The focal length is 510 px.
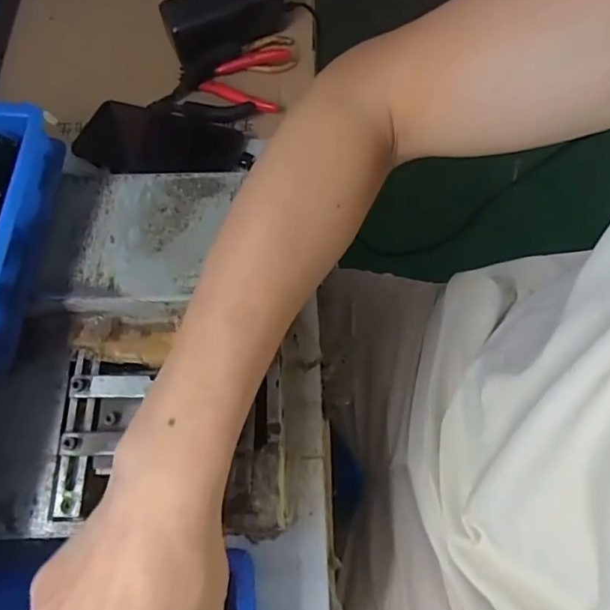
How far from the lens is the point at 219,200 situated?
14.84 inches

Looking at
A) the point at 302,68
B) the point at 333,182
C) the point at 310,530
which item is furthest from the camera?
the point at 302,68

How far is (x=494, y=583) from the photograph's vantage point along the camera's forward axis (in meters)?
0.39

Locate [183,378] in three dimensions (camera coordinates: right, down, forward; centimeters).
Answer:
(-6.0, 3.5, 25.5)

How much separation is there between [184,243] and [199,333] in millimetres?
127

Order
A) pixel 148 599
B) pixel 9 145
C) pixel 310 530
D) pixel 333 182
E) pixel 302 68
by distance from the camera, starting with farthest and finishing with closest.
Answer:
1. pixel 302 68
2. pixel 310 530
3. pixel 9 145
4. pixel 333 182
5. pixel 148 599

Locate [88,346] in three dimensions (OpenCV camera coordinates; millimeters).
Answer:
(-148, 27, 351)

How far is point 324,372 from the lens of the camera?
45.0cm

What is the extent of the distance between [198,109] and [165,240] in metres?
0.23

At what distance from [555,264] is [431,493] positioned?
25.7cm

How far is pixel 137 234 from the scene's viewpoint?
1.198 feet

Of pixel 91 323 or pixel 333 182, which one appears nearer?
pixel 333 182

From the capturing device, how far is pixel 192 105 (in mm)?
535

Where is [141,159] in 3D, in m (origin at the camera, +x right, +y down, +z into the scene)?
(-0.170, -0.151, 0.519)

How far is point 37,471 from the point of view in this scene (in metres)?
0.33

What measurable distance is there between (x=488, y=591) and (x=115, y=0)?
0.74 metres

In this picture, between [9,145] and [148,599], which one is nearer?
[148,599]

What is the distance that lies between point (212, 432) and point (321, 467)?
18.7 centimetres

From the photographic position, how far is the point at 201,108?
53.3 cm

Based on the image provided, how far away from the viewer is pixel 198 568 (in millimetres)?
248

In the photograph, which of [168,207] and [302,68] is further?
[302,68]

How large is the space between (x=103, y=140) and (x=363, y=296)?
0.34 meters

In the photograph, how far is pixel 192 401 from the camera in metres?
0.25
